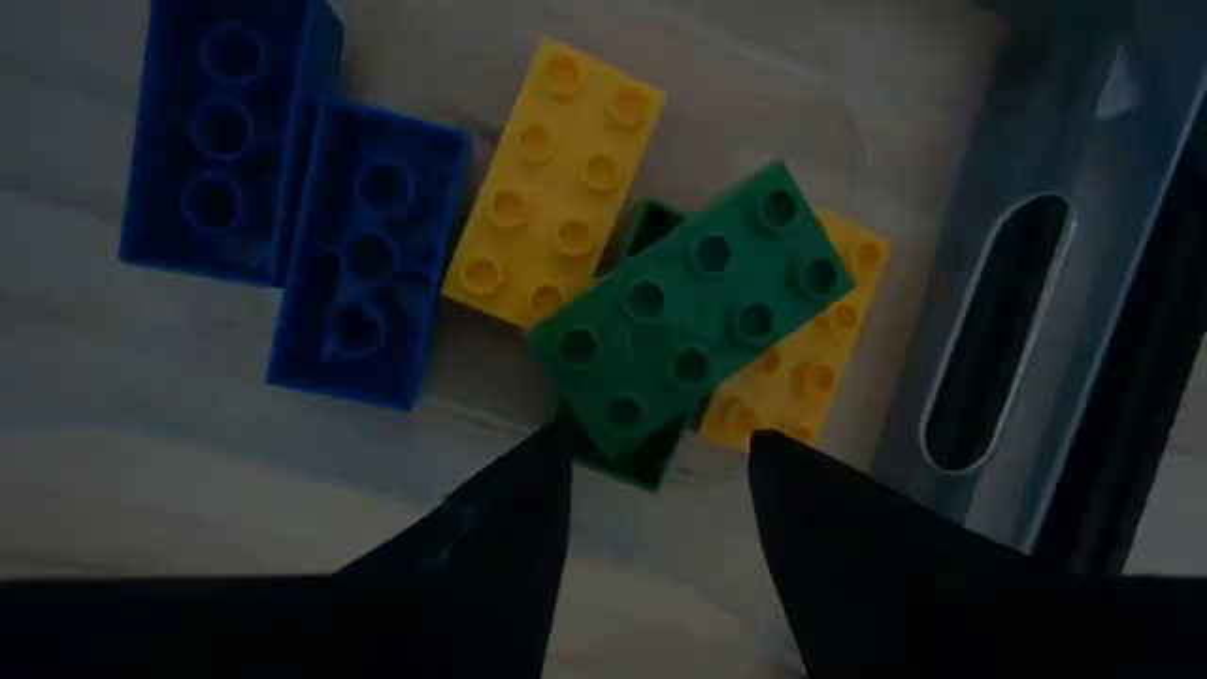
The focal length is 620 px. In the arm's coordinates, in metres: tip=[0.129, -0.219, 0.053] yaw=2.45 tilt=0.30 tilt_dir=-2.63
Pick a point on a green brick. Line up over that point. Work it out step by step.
Green brick: pixel (740, 276)
Going straight down, the gripper lands at: (649, 424)
Gap right in the picture ≈ 0.019 m
Gap up in the picture ≈ 0.032 m
Picture right, in the arm's axes = (cos(yaw), sin(yaw)) = (cos(2.45), sin(2.45)) = (-0.770, 0.638)
Picture up, in the arm's axes = (-sin(yaw), cos(yaw)) = (-0.638, -0.770)
Move = gap right · picture right + gap up · picture up = 0.019 · (-0.770, 0.638) + 0.032 · (-0.638, -0.770) = (-0.035, -0.013) m
Goal = tip + move = (0.129, -0.219) + (-0.035, -0.013) = (0.094, -0.232) m
Length of the move = √((-0.035)² + (-0.013)²) = 0.037 m
Already lined up (within 0.02 m)? 0.037 ≥ 0.02, so no
